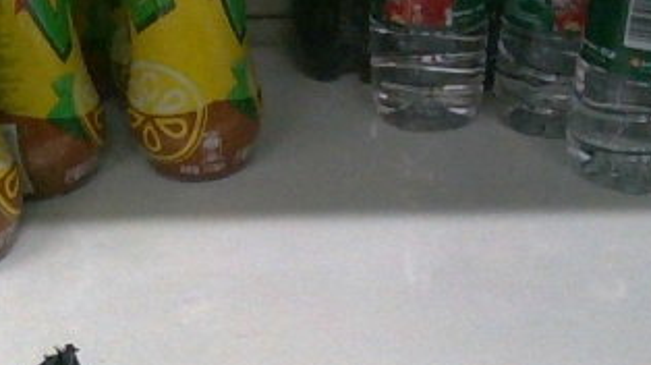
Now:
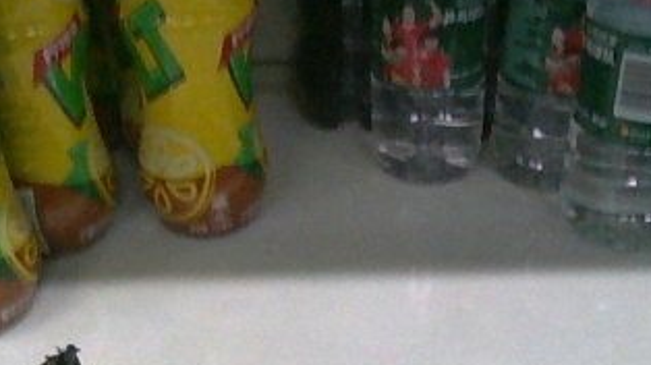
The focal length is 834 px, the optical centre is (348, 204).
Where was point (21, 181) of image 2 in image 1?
[3, 114]
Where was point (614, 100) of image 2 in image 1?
[625, 29]
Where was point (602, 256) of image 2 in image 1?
[610, 198]
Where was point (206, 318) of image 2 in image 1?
[197, 256]
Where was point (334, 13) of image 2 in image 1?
out of view
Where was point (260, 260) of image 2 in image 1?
[254, 202]
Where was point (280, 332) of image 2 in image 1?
[275, 270]
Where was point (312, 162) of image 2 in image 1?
[308, 111]
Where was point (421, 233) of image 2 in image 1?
[422, 177]
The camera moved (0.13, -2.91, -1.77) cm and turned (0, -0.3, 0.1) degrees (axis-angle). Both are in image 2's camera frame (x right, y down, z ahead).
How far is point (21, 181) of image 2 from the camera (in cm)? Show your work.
In image 1: (3, 114)
Lens distortion: small
Corrected for the turn = (3, 114) rotated by (0, 0.3, -0.1) degrees = (8, 115)
Disparity in y = 115 - 181 = -66 px
Pixels from centre = 115 - 204 = -89 px
Depth = (focal length * move down - pixels from centre * move ahead) / disparity = (834 * (-2.91) - (-89) * (-1.77)) / (-66) = (-2426.94 - 157.53) / (-66) = -2584.47 / (-66) = 39.2 cm
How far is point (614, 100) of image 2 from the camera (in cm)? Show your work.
In image 1: (625, 29)
Lens distortion: small
Corrected for the turn = (625, 29) rotated by (0, 0.3, -0.1) degrees = (630, 28)
Disparity in y = 28 - 100 = -72 px
Pixels from centre = 28 - 204 = -176 px
Depth = (focal length * move down - pixels from centre * move ahead) / disparity = (834 * (-2.91) - (-176) * (-1.77)) / (-72) = (-2426.94 - 311.52) / (-72) = -2738.46 / (-72) = 38.0 cm
